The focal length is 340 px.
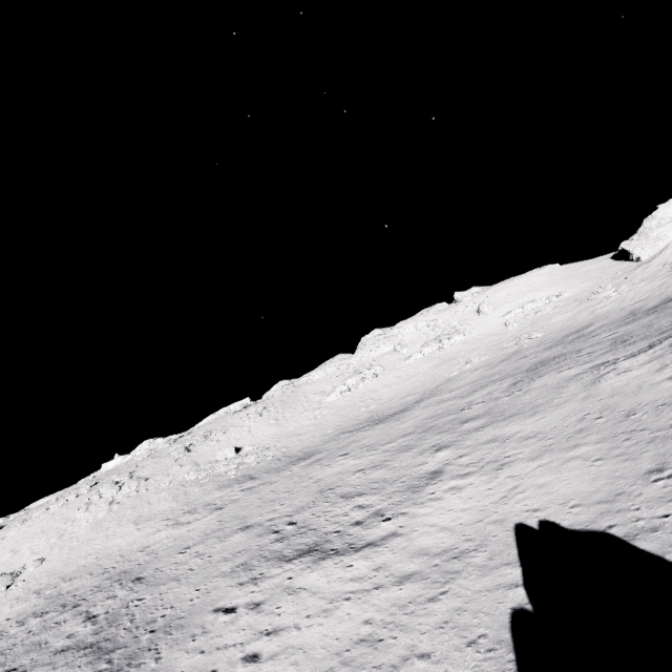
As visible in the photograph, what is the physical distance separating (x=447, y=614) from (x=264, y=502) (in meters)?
18.2

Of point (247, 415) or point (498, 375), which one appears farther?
point (247, 415)

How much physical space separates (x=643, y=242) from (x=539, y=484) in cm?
6108

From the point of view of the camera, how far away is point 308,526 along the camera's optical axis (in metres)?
18.8

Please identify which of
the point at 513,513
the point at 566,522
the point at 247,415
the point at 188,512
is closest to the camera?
the point at 566,522

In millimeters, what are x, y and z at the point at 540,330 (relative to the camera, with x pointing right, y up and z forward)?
(29194, 826, 48031)

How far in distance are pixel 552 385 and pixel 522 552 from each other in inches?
597

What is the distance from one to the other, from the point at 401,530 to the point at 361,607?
13.6 ft

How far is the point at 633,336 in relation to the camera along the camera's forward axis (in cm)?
2419

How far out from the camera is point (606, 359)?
73.8 feet

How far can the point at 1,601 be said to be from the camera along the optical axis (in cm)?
2678

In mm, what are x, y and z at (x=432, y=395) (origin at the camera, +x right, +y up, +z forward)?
(11607, -7167, 40594)

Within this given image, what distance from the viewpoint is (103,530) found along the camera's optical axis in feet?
110

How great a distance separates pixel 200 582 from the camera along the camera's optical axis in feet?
55.9

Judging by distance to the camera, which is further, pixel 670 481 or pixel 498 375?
pixel 498 375

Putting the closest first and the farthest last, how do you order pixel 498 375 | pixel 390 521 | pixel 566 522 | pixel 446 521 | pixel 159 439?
pixel 566 522 → pixel 446 521 → pixel 390 521 → pixel 498 375 → pixel 159 439

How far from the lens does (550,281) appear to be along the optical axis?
63969 millimetres

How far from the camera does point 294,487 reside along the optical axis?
85.0 feet

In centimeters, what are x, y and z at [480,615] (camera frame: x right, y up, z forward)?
(407, -789, 947)

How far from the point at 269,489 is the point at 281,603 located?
1542 centimetres

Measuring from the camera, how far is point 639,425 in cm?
1408

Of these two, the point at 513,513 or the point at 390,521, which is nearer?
the point at 513,513

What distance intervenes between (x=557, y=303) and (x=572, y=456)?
48326 mm
